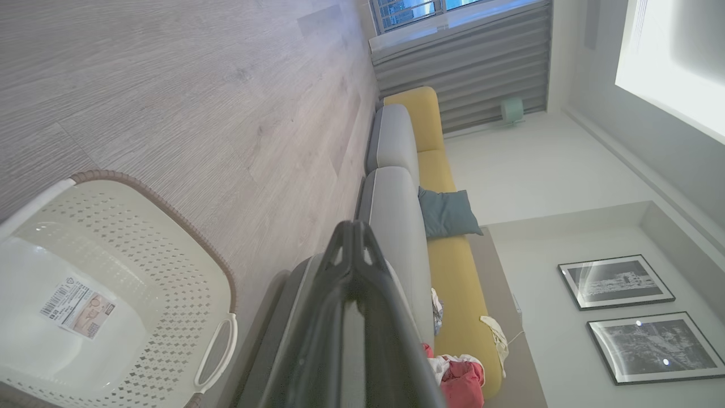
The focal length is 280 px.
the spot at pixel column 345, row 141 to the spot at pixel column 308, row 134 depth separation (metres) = 0.50
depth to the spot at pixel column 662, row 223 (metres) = 2.10
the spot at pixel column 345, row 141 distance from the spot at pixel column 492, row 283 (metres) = 1.44
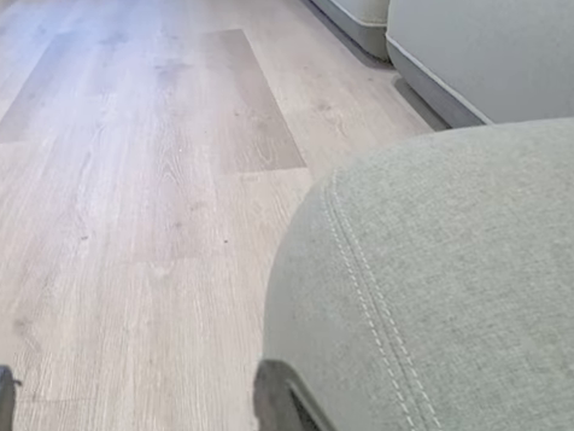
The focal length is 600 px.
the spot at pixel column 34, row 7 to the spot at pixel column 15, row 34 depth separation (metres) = 0.43
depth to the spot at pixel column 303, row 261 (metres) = 0.36
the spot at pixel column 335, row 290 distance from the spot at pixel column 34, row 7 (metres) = 2.95
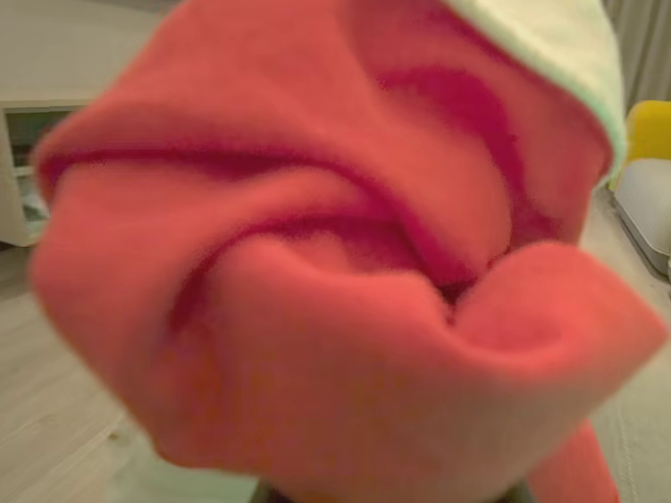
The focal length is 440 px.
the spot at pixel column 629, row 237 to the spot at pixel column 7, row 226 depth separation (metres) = 0.75
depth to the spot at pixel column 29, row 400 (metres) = 0.92
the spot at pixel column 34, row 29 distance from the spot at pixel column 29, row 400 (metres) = 1.17
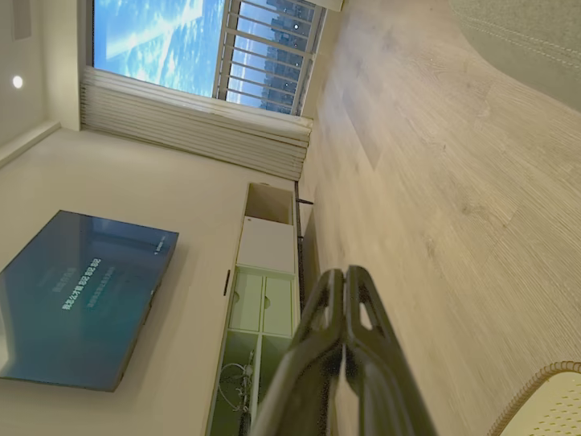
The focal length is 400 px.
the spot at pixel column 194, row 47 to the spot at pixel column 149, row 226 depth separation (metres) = 1.08
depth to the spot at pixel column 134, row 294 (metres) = 2.19
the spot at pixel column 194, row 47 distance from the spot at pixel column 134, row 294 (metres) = 2.52
